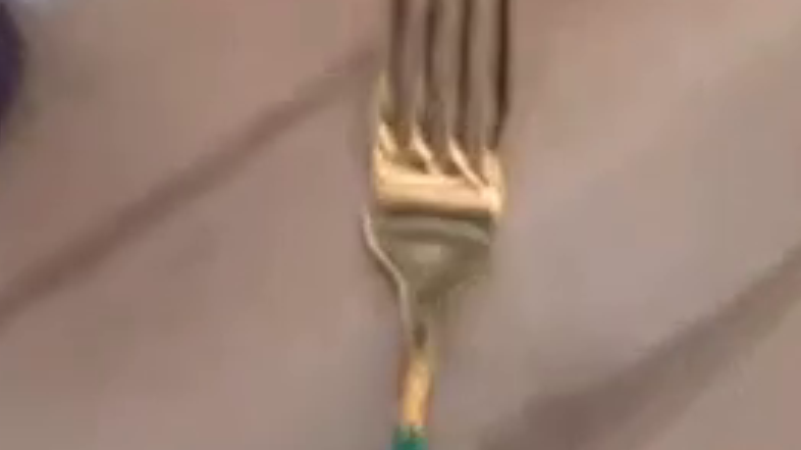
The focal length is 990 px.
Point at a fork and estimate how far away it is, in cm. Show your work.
Location: (426, 206)
Endpoints: (372, 252), (488, 260)
Span in the image = sqrt((488 - 372)^2 + (260 - 252)^2) = 116 px
Real span: about 2.2 cm
Distance = focal length * real span / span in the image = 990 * 2.2 / 116 = 18.8 cm
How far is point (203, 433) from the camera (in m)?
0.179
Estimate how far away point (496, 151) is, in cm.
19.5
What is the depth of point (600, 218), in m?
0.195
